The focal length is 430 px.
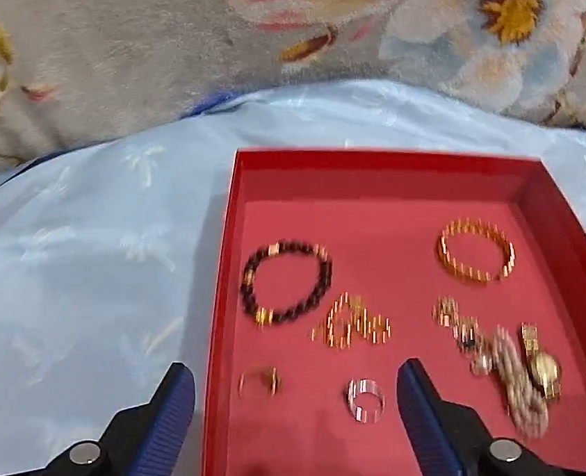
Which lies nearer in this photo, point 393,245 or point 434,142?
point 393,245

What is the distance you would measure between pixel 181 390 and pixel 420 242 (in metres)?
0.235

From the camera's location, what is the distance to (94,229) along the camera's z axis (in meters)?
0.308

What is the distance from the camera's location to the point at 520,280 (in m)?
0.277

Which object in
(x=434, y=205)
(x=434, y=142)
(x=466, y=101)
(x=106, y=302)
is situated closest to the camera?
(x=106, y=302)

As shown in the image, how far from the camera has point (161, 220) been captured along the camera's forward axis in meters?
0.325

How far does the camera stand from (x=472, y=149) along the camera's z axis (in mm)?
366

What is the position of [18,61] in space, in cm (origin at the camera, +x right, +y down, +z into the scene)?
(-25.5, -16.7, 31.5)

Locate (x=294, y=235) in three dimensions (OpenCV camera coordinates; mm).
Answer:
(1, -2, 306)

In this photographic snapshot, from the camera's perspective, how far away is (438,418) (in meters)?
0.087

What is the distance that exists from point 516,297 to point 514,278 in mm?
16

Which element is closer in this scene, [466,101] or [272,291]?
[272,291]

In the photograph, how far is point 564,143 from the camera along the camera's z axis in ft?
1.251

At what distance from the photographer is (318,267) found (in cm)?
28.4

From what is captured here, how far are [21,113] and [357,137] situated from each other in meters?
0.329

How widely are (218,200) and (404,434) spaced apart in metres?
0.222

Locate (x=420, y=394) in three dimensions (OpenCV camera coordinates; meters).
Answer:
(0.032, 0.039, 0.099)

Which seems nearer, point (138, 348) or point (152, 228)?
point (138, 348)

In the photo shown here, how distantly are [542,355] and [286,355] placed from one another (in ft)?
0.515

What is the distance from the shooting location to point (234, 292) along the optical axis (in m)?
0.252

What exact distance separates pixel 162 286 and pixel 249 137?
156 millimetres

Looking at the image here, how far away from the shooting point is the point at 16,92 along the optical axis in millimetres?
337

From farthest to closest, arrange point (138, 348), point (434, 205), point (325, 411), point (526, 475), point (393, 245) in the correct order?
point (434, 205)
point (393, 245)
point (138, 348)
point (325, 411)
point (526, 475)
